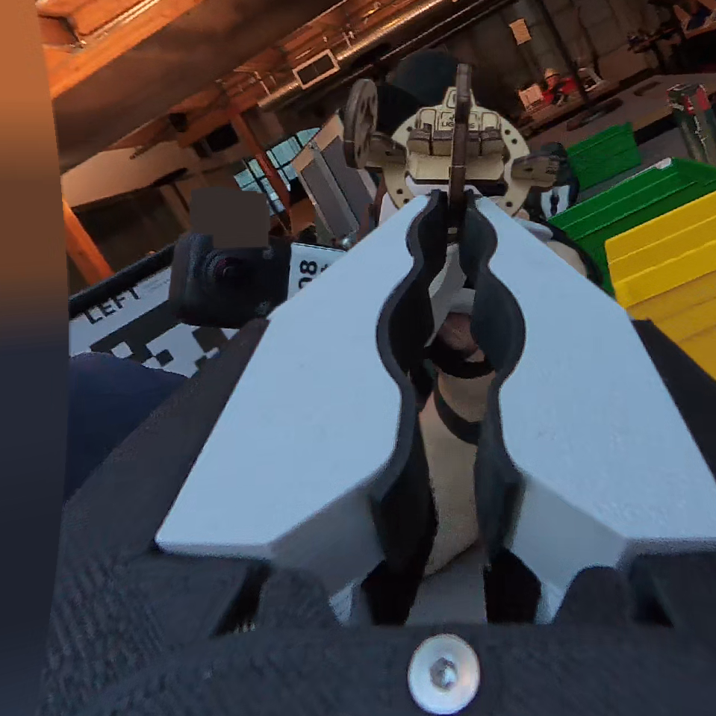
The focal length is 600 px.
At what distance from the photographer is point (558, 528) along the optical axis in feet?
0.225

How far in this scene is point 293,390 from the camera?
0.087 meters

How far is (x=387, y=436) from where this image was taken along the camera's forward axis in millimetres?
79

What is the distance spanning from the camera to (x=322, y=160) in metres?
0.836

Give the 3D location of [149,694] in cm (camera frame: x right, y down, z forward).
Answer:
(-1.6, 2.6, 5.8)

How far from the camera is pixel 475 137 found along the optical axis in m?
0.146

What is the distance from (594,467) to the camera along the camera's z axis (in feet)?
0.235

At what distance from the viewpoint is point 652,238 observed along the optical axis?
0.624 m

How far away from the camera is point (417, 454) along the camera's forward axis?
0.083 metres

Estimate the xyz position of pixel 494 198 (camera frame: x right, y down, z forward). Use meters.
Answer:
(0.037, -0.043, 0.153)

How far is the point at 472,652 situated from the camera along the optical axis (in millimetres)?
56
